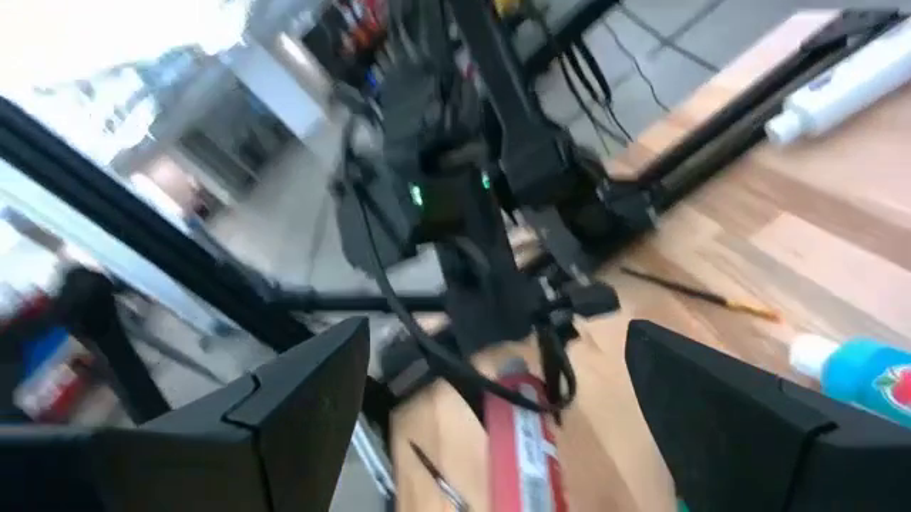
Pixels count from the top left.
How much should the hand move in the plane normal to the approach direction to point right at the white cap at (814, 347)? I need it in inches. The gripper should go 9.1in right and 4.3in down.
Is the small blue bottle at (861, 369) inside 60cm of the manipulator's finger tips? yes
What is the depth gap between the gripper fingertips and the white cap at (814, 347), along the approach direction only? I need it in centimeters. Something like 17.3cm.
